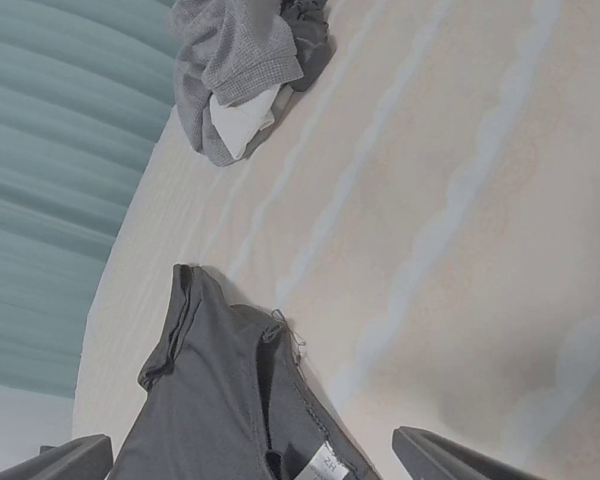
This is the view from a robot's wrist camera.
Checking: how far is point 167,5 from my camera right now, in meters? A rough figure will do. 1.16
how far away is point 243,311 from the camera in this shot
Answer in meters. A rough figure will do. 0.22
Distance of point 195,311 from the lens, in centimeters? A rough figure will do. 29
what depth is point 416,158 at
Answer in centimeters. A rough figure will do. 17
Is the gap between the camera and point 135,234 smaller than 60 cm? No.
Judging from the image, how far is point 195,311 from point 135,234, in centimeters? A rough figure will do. 65
